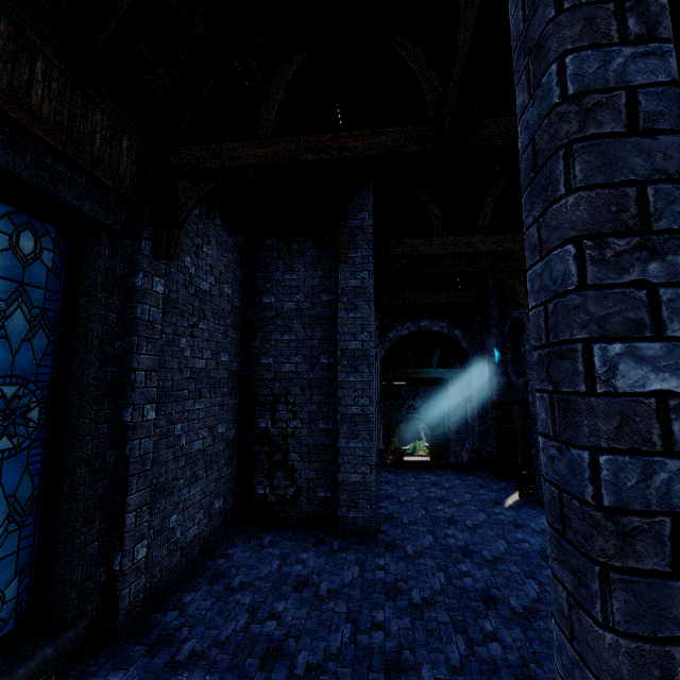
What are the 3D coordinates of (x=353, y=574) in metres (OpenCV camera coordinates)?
(0.24, 4.16, 6.04)

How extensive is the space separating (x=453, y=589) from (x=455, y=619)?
2.47 feet

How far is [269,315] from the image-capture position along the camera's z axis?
862 centimetres

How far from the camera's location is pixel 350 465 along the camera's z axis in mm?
7645

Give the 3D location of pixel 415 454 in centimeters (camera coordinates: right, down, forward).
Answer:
(718, 1079, 3212)

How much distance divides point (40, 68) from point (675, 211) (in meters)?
5.46

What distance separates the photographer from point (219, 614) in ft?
16.4

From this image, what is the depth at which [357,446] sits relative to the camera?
7.67m

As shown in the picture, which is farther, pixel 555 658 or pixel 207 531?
pixel 207 531

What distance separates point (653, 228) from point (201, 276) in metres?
6.71

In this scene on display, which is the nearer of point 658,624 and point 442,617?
point 658,624

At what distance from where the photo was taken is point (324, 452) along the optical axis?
26.4ft

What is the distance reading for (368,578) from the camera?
5.91 meters

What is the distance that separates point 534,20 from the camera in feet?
5.28

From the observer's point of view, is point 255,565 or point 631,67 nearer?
point 631,67

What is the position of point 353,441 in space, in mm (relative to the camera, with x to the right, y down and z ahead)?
(301, 2298, 7699)

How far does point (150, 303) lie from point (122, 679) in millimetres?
4626

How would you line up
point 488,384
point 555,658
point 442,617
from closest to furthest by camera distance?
point 555,658 < point 442,617 < point 488,384

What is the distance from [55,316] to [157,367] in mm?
1463

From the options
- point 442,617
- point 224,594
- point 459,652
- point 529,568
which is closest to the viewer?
point 459,652

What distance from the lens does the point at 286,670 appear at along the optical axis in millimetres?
4027

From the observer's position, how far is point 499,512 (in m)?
8.87

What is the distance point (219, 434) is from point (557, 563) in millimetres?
6902
